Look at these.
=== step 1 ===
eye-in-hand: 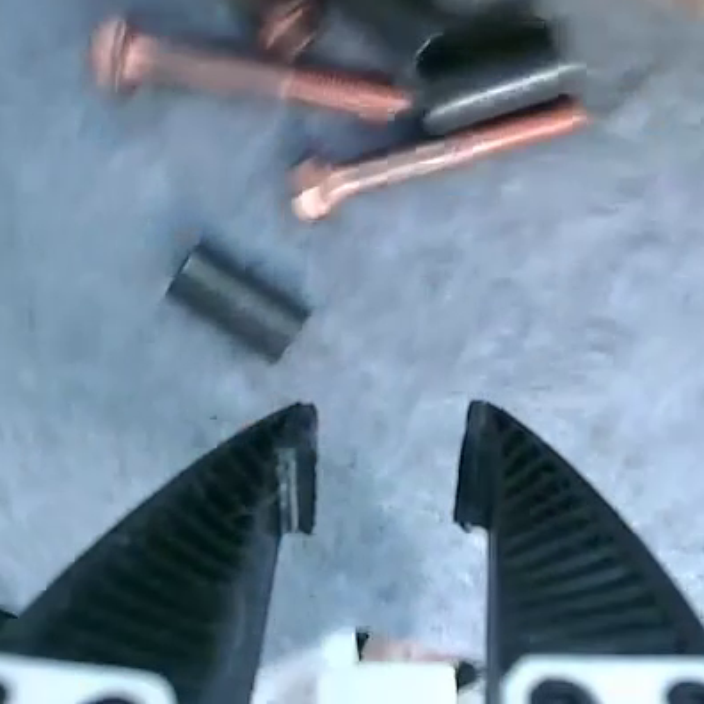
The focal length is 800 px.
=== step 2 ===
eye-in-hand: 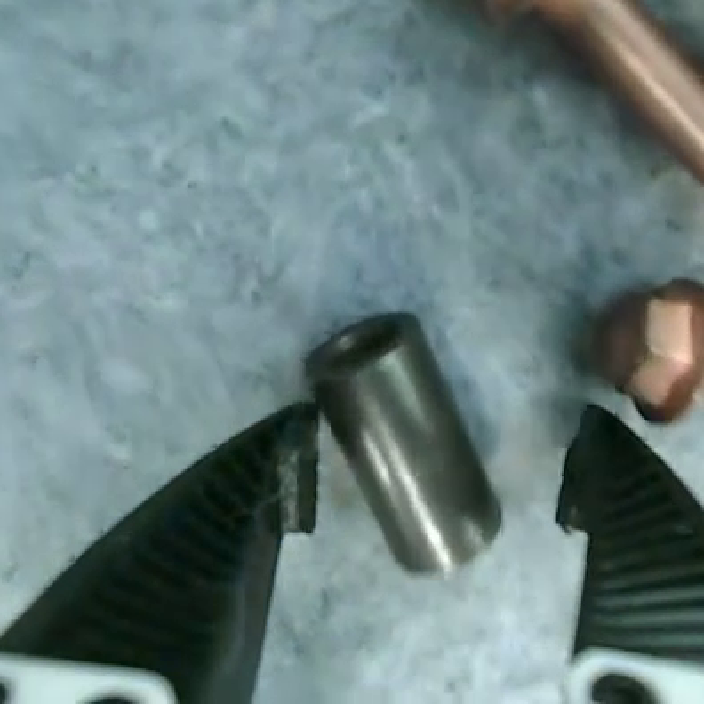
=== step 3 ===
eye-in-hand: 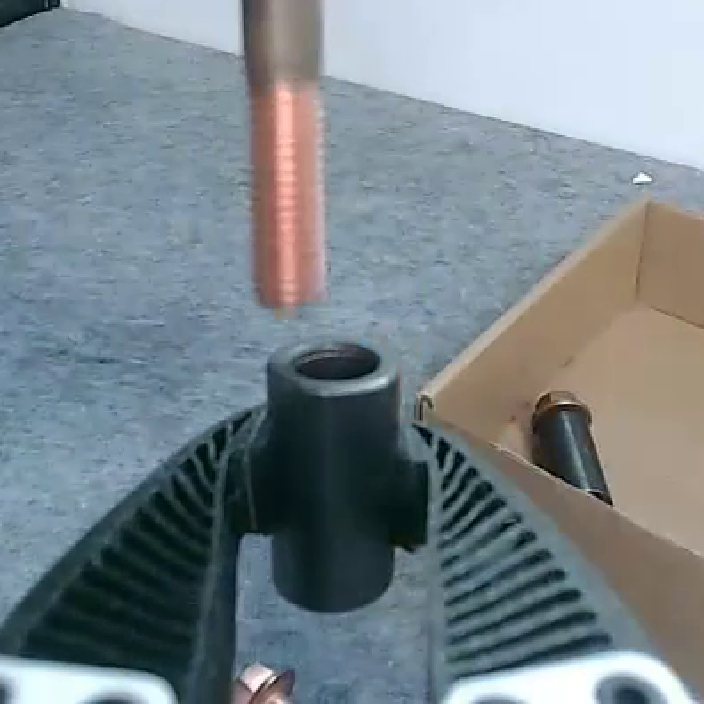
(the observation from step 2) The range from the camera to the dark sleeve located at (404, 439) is 11 cm.
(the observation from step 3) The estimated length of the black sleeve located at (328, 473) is 4 cm.
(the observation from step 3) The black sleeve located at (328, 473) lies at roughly 11 cm from the camera.
